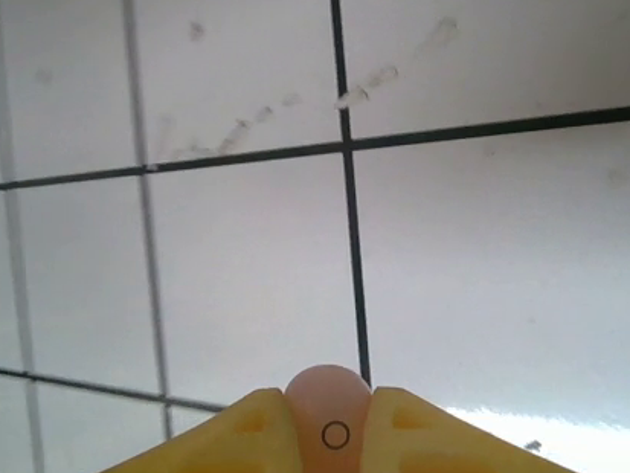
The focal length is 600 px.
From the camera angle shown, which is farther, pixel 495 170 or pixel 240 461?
pixel 495 170

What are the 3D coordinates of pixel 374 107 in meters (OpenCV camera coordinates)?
(0.020, -0.042, 0.196)

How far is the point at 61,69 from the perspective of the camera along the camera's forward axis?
277 millimetres

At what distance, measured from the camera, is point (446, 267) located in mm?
190

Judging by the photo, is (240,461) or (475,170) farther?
(475,170)

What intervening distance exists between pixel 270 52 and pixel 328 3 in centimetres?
2.8

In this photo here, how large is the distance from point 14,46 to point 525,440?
286 mm

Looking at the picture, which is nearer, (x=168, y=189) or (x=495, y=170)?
(x=495, y=170)

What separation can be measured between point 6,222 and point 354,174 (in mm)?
207

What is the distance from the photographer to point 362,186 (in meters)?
0.20

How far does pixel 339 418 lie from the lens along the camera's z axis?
0.09 m

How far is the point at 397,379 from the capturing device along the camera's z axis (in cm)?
20.4

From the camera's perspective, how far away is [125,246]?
0.27m

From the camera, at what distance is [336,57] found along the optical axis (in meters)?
0.20

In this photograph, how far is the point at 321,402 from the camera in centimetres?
8.7

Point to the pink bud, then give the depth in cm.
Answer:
[328,409], 8.7 cm

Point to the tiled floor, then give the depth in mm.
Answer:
(519, 217), 176 mm

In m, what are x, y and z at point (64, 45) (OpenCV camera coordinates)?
(-0.116, -0.089, 0.274)

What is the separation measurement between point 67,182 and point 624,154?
0.774ft
